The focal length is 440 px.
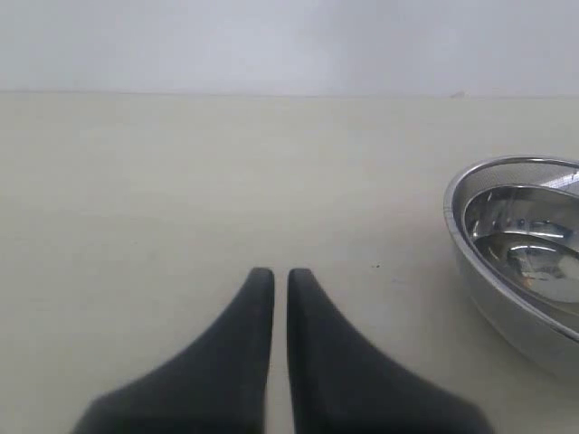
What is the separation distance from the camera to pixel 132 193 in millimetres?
457

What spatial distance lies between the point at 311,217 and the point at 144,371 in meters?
0.20

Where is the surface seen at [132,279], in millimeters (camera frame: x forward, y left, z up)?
(358, 124, -66)

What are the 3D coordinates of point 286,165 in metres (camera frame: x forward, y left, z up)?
(0.515, 0.002, 0.036)

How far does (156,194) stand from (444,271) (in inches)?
11.25

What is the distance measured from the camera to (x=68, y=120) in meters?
0.59

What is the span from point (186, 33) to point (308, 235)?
0.38 metres

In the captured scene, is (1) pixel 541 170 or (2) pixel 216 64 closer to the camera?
(1) pixel 541 170

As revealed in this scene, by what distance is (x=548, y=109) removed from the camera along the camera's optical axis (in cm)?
67.6

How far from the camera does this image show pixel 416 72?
68.0 centimetres

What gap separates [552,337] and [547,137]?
442 mm

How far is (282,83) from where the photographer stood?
682 millimetres

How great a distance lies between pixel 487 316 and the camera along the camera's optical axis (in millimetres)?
288

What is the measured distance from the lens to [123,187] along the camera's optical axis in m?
0.47

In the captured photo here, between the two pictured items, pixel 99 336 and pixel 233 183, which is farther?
pixel 233 183

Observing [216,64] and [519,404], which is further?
[216,64]

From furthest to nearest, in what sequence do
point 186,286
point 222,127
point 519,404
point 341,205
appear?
point 222,127 → point 341,205 → point 186,286 → point 519,404

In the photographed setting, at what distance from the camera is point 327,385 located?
6.3cm

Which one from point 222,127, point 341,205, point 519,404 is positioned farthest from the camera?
point 222,127

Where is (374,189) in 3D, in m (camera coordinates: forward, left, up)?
(0.479, -0.094, 0.008)

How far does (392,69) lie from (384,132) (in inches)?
5.36

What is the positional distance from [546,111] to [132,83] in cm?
62.1

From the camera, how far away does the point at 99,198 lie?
1.469 feet
